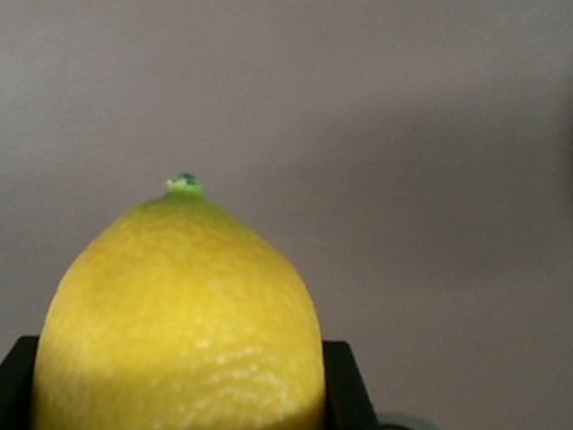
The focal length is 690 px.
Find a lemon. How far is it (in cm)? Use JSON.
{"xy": [178, 388], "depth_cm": 11.6}
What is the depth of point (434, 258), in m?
0.31
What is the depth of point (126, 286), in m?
0.13
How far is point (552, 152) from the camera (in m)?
0.30
